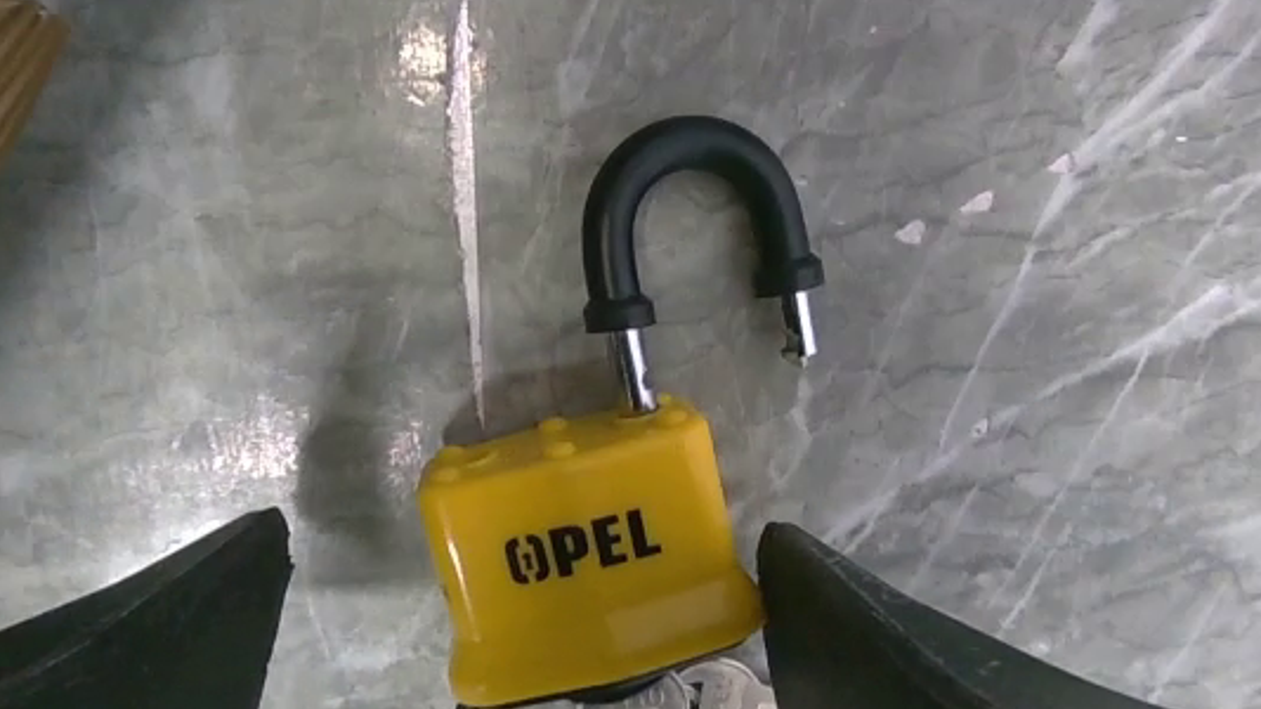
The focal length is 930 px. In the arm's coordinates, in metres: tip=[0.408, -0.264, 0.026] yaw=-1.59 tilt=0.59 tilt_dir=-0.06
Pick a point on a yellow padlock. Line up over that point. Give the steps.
Yellow padlock: at (579, 537)
Going straight down, the gripper lands at: (522, 536)
Gap right in the image: about 0.009 m
Gap up in the image: about 0.007 m
Image right, in the arm's axes = (cos(yaw), sin(yaw)) = (cos(-1.59), sin(-1.59)) = (-0.019, -1.000)
Image up, in the arm's axes = (-sin(yaw), cos(yaw)) = (1.000, -0.019)
Move = gap right * image right + gap up * image up = 0.009 * (-0.019, -1.000) + 0.007 * (1.000, -0.019) = (0.007, -0.009) m
Target = tip + move = (0.408, -0.264) + (0.007, -0.009) = (0.415, -0.273) m
Distance to move = sqrt(0.007^2 + (-0.009)^2) = 0.011 m
Lined up already (within 0.02 m)? 0.011 < 0.02, so yes
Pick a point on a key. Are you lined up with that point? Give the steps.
Key: at (733, 693)
Going straight down, the gripper lands at: (522, 536)
Gap right in the image: about 0.039 m
Gap up in the image: about -0.035 m
Image right, in the arm's axes = (cos(yaw), sin(yaw)) = (cos(-1.59), sin(-1.59)) = (-0.019, -1.000)
Image up, in the arm's axes = (-sin(yaw), cos(yaw)) = (1.000, -0.019)
Move = gap right * image right + gap up * image up = 0.039 * (-0.019, -1.000) + (-0.035) * (1.000, -0.019) = (-0.036, -0.038) m
Target = tip + move = (0.408, -0.264) + (-0.036, -0.038) = (0.372, -0.302) m
Distance to move = sqrt((-0.036)^2 + (-0.038)^2) = 0.052 m
Lined up (within 0.02 m)? 0.052 >= 0.02, so no
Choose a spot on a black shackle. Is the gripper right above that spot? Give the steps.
Black shackle: at (711, 147)
Going straight down, the gripper lands at: (522, 536)
Gap right in the image: about 0.028 m
Gap up in the image: about 0.061 m
Image right, in the arm's axes = (cos(yaw), sin(yaw)) = (cos(-1.59), sin(-1.59)) = (-0.019, -1.000)
Image up, in the arm's axes = (-sin(yaw), cos(yaw)) = (1.000, -0.019)
Move = gap right * image right + gap up * image up = 0.028 * (-0.019, -1.000) + 0.061 * (1.000, -0.019) = (0.060, -0.029) m
Target = tip + move = (0.408, -0.264) + (0.060, -0.029) = (0.468, -0.293) m
Distance to move = sqrt(0.060^2 + (-0.029)^2) = 0.067 m
Lined up (within 0.02 m)? 0.067 >= 0.02, so no
